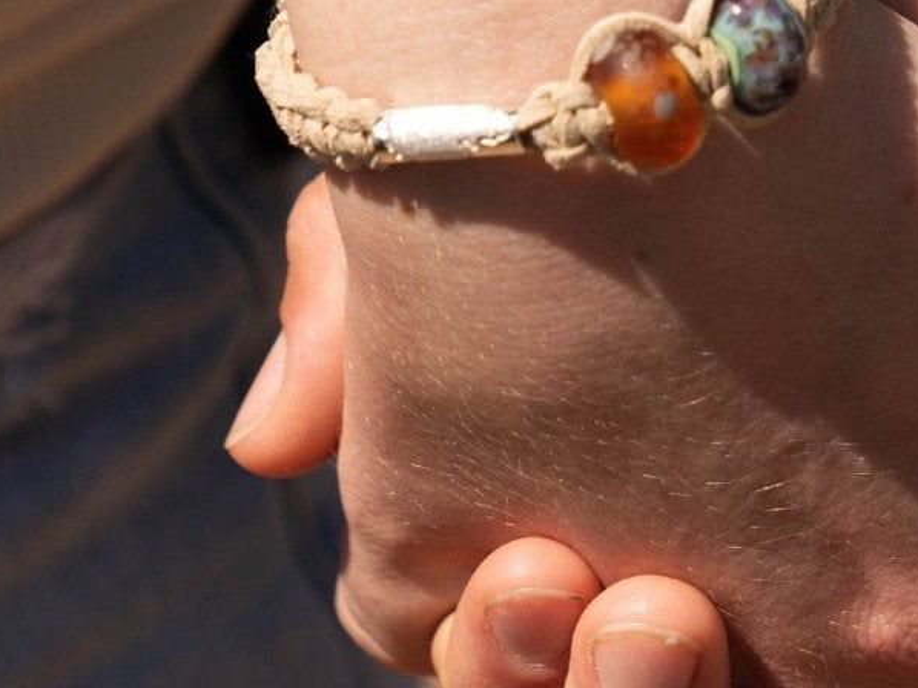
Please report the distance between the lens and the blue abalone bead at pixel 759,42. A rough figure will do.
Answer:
Roughly 0.43 m
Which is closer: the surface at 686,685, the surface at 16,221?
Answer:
The surface at 686,685
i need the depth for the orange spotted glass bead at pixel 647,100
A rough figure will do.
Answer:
Roughly 0.42 m
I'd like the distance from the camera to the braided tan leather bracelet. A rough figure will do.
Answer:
Roughly 0.43 m
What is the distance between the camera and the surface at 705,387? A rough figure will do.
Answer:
Roughly 0.45 m
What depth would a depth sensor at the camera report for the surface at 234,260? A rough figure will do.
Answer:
Roughly 0.58 m
